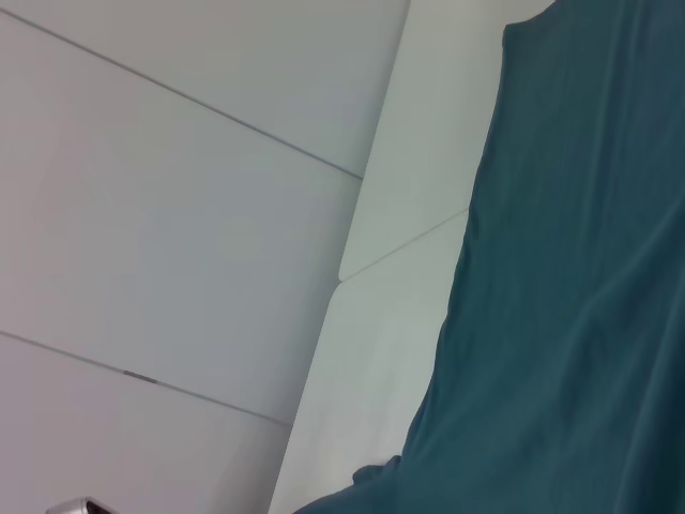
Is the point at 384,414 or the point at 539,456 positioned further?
the point at 384,414

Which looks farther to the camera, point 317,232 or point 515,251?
point 317,232

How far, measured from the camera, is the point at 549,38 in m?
0.590

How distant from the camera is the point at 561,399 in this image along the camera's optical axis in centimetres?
39.5

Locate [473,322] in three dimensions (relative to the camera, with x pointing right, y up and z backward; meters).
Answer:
(0.101, -0.051, -0.523)

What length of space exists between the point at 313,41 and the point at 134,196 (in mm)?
387

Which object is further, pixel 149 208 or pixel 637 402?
pixel 149 208

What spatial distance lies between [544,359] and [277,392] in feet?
1.810

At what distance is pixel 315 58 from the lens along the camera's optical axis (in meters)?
1.045

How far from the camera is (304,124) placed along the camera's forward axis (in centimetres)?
101.3

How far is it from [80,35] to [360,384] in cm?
63.5

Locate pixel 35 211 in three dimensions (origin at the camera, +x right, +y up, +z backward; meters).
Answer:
(-0.407, 0.063, -0.852)

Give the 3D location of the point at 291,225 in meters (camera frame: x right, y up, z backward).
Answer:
(-0.086, 0.052, -0.970)

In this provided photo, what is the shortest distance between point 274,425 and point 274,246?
0.255 m

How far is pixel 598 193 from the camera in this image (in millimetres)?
442

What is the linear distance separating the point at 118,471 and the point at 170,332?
0.184m

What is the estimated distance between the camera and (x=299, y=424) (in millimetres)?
834

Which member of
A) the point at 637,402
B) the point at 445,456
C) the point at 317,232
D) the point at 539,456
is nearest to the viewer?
the point at 637,402

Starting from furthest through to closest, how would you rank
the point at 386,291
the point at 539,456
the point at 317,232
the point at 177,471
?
the point at 317,232 → the point at 177,471 → the point at 386,291 → the point at 539,456

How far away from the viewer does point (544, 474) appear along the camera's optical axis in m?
0.387

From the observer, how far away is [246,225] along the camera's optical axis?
94.6cm

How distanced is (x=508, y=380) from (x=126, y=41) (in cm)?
76.7

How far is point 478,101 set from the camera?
2.278 feet
